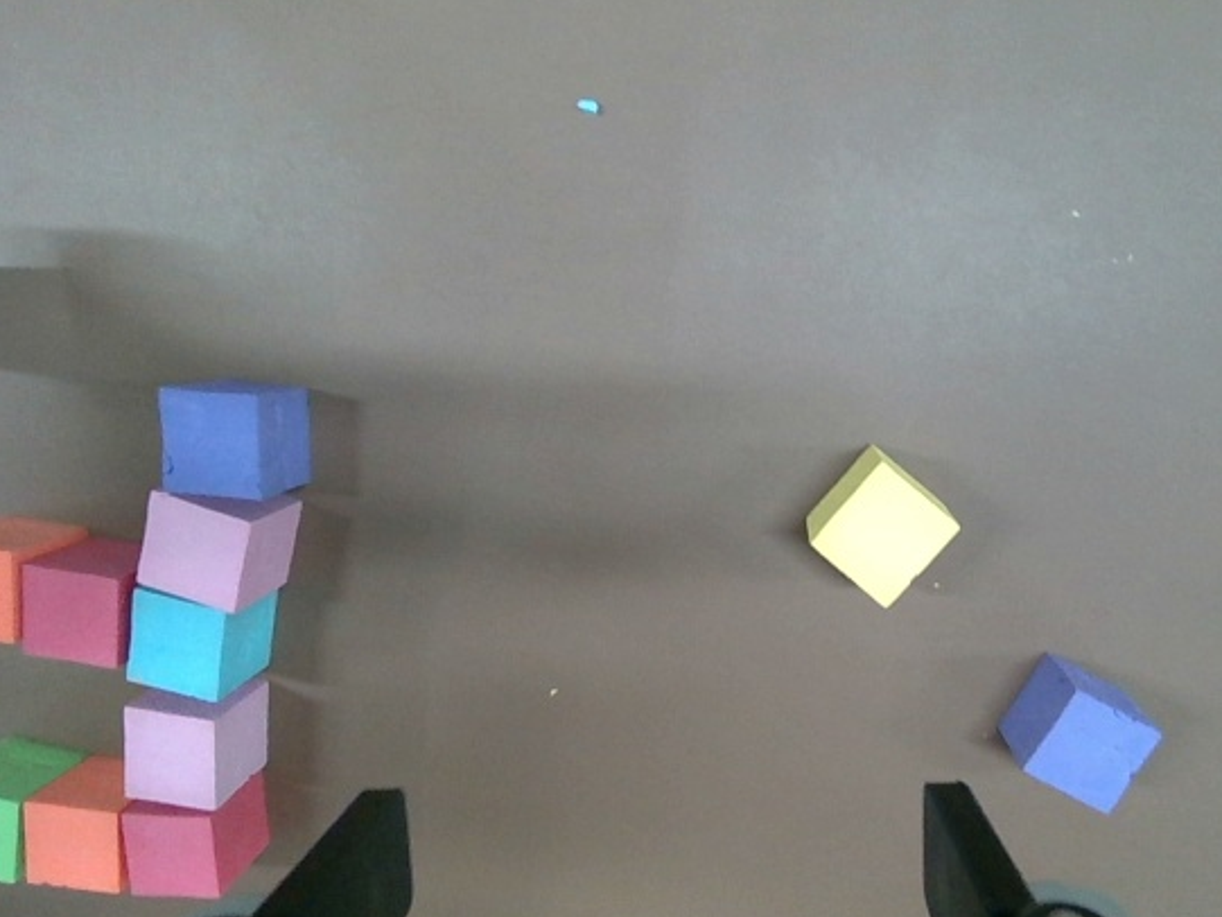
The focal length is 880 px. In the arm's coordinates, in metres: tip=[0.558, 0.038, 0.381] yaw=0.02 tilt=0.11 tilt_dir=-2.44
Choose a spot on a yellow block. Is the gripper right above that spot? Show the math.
Yellow block: at (879, 525)
Where the gripper would land: (755, 458)
Gap right in the image ≈ 0.071 m
Gap up in the image ≈ -0.028 m
Image right, in the arm's axes = (cos(yaw), sin(yaw)) = (cos(0.02), sin(0.02)) = (1.000, 0.020)
Image up, in the arm's axes = (-sin(yaw), cos(yaw)) = (-0.020, 1.000)
Move = gap right * image right + gap up * image up = 0.071 * (1.000, 0.020) + (-0.028) * (-0.020, 1.000) = (0.072, -0.027) m
Target = tip + move = (0.558, 0.038) + (0.072, -0.027) = (0.630, 0.011) m
Distance to move = sqrt(0.072^2 + (-0.027)^2) = 0.077 m
Lined up (within 0.02 m)? 0.077 >= 0.02, so no
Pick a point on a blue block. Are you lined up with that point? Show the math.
Blue block: at (236, 434)
Where the gripper would land: (755, 458)
Gap right in the image ≈ -0.294 m
Gap up in the image ≈ 0.025 m
Image right, in the arm's axes = (cos(yaw), sin(yaw)) = (cos(0.02), sin(0.02)) = (1.000, 0.020)
Image up, in the arm's axes = (-sin(yaw), cos(yaw)) = (-0.020, 1.000)
Move = gap right * image right + gap up * image up = -0.294 * (1.000, 0.020) + 0.025 * (-0.020, 1.000) = (-0.294, 0.019) m
Target = tip + move = (0.558, 0.038) + (-0.294, 0.019) = (0.264, 0.057) m
Distance to move = sqrt((-0.294)^2 + 0.019^2) = 0.295 m
Lined up (within 0.02 m)? 0.295 >= 0.02, so no
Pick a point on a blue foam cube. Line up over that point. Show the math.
Blue foam cube: at (1074, 732)
Where the gripper would land: (755, 458)
Gap right in the image ≈ 0.186 m
Gap up in the image ≈ -0.153 m
Image right, in the arm's axes = (cos(yaw), sin(yaw)) = (cos(0.02), sin(0.02)) = (1.000, 0.020)
Image up, in the arm's axes = (-sin(yaw), cos(yaw)) = (-0.020, 1.000)
Move = gap right * image right + gap up * image up = 0.186 * (1.000, 0.020) + (-0.153) * (-0.020, 1.000) = (0.189, -0.149) m
Target = tip + move = (0.558, 0.038) + (0.189, -0.149) = (0.747, -0.111) m
Distance to move = sqrt(0.189^2 + (-0.149)^2) = 0.241 m
Lined up before moving (within 0.02 m)? 0.241 >= 0.02, so no
